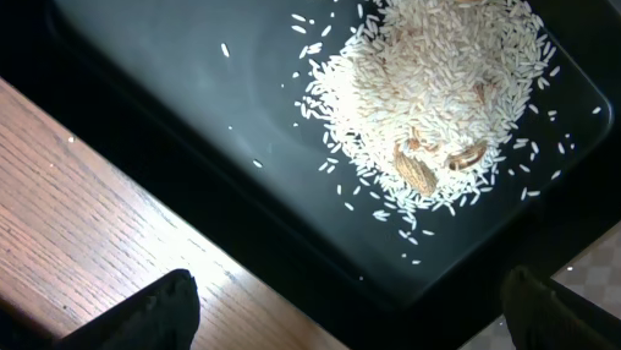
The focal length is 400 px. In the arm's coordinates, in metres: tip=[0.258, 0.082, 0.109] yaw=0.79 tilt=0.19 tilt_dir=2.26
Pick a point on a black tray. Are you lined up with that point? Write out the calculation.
Black tray: pixel (104, 48)
Where the gripper would land: (342, 154)
Offset right in the picture ≈ -0.117 m
Offset up in the picture ≈ 0.053 m
Picture right, in the arm's axes = (cos(yaw), sin(yaw)) = (cos(0.79), sin(0.79)) = (0.704, 0.710)
Picture up, in the arm's axes = (-sin(yaw), cos(yaw)) = (-0.710, 0.704)
Move = offset right × picture right + offset up × picture up = -0.117 × (0.704, 0.710) + 0.053 × (-0.710, 0.704) = (-0.120, -0.046) m
Goal = tip + move = (0.258, 0.082) + (-0.120, -0.046) = (0.138, 0.036) m
Length of the move = √((-0.120)² + (-0.046)²) = 0.129 m
Lined up (within 0.02 m)? 0.129 ≥ 0.02, so no
